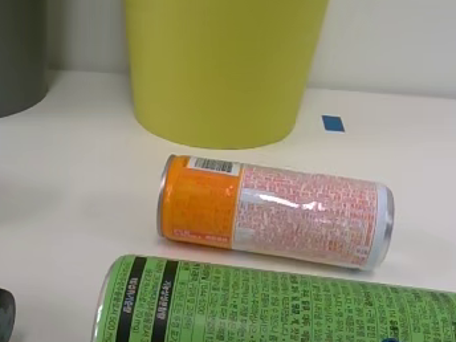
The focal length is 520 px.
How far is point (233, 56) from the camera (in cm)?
40.1
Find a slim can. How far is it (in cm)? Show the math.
Location: (321, 218)
Opposite edges: (159, 194), (391, 229)
Size in pixels = √((391 − 159)² + (229 − 194)²) = 235 px
Actual size ≈ 13.2 cm
Depth = focal length × actual size ÷ size in pixels = 520 × 13.2 ÷ 235 = 29.2 cm
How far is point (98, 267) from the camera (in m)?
0.308
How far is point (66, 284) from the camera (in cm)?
29.4
